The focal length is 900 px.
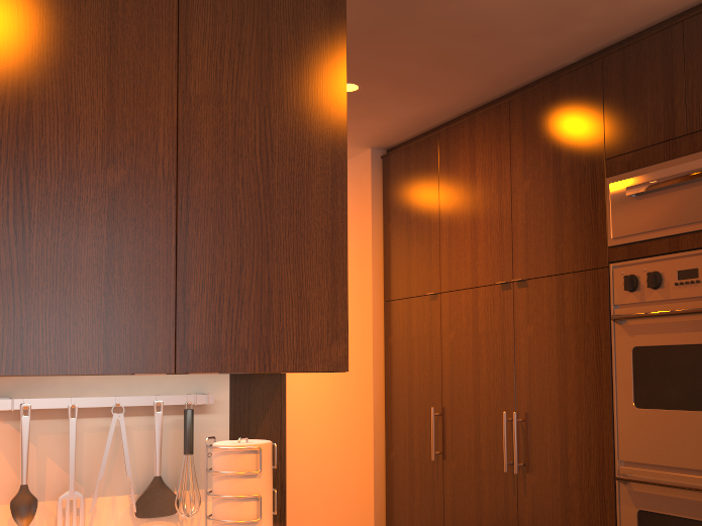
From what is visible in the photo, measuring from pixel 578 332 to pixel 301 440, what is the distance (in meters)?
2.68

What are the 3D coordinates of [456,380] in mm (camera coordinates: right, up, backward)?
(492, -549, -4154)

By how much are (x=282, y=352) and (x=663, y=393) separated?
1456mm

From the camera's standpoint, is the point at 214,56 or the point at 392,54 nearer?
the point at 214,56

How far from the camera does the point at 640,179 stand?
3.10 metres

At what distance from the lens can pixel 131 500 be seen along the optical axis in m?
2.27

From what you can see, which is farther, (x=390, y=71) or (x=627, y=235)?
(x=390, y=71)

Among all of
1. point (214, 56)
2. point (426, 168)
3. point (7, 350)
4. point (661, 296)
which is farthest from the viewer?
point (426, 168)

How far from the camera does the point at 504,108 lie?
3.91 m

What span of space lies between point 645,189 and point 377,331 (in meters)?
2.08

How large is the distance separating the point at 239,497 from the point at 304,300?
1.65 ft

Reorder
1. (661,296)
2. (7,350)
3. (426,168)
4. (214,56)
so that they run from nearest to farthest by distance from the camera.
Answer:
(7,350)
(214,56)
(661,296)
(426,168)

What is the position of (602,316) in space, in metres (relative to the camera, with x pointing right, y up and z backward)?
(0.93, -0.20, -3.27)

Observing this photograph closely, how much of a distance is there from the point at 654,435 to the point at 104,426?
5.91ft

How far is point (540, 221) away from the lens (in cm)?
363

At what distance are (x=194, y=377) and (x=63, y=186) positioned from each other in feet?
2.13

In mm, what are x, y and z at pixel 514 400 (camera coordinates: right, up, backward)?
(692, -581, -3732)

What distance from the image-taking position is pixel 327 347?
7.42 ft

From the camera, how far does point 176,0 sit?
2192 mm

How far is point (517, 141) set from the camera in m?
3.81

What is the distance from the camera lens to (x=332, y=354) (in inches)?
89.2

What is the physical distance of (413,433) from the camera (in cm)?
449

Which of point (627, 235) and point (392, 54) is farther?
point (392, 54)
